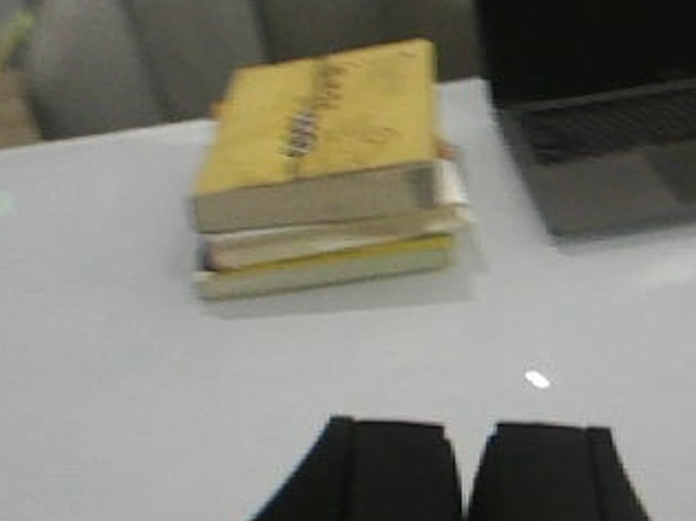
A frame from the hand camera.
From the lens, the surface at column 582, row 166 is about 27.9 in away.
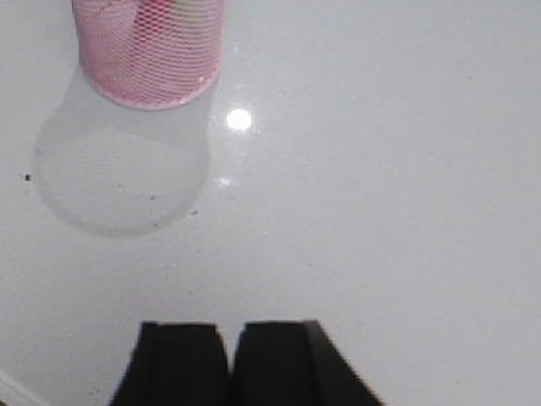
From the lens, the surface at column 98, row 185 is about 14.1 in away.
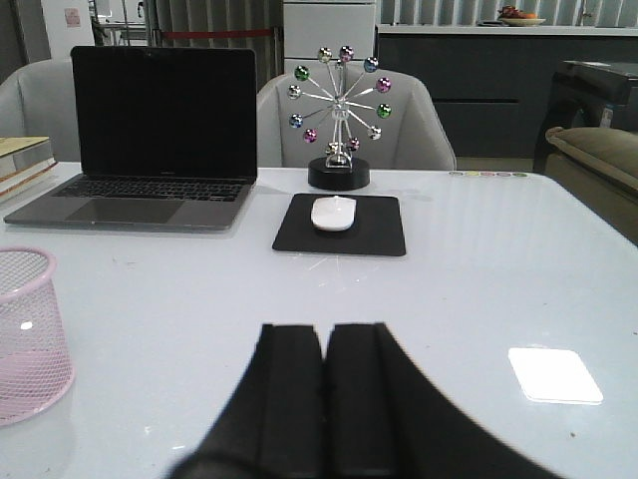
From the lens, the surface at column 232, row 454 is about 2.8 in away.
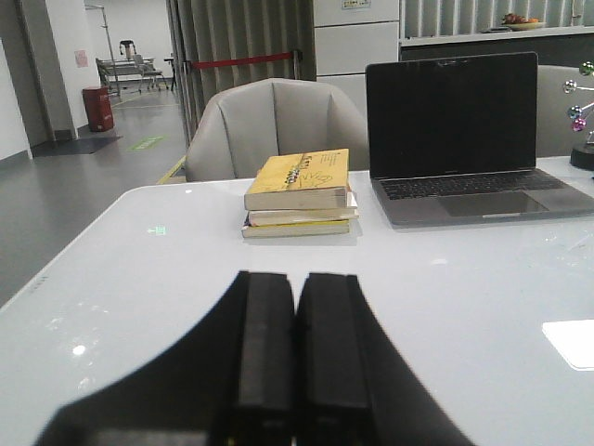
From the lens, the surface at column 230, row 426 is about 2.8 in away.
